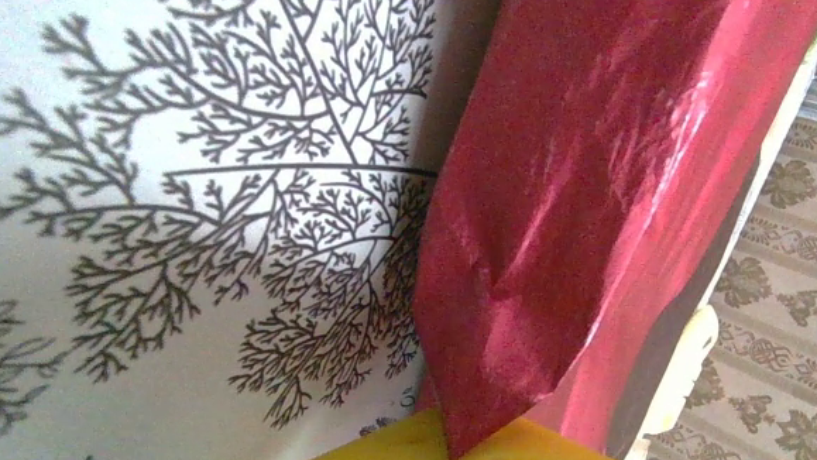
### Suppose the dark red paper at pixel column 661, row 14 moved straight down the image without any sideways drift. Would it end up in the left half of the frame?
no

### Once the photo is flipped left to right, which side of the frame holds the fern-printed worktop cloth at pixel column 232, row 74, right or left?
right

